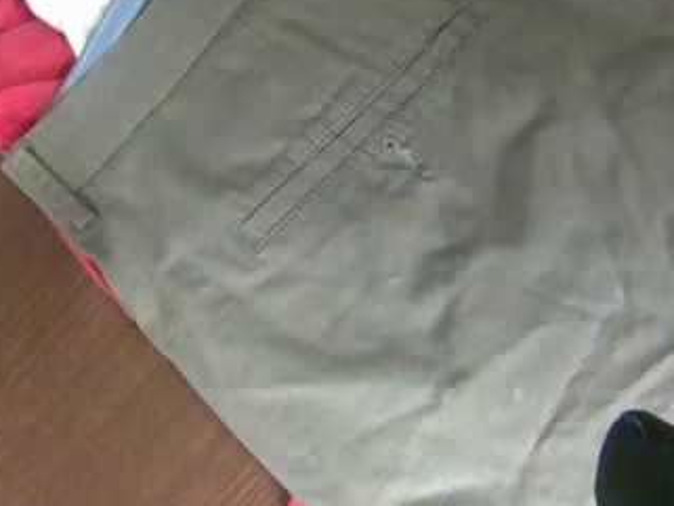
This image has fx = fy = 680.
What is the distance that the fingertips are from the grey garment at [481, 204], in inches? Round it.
8 in
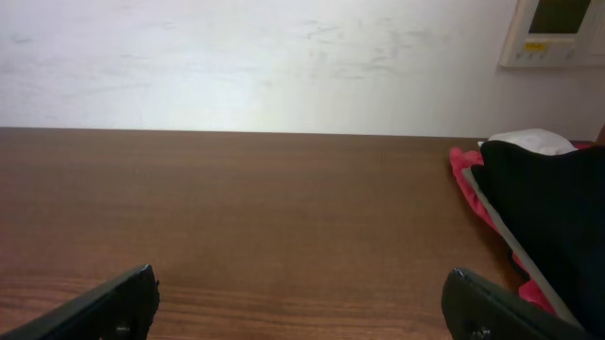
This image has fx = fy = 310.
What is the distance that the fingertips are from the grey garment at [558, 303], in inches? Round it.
11 in
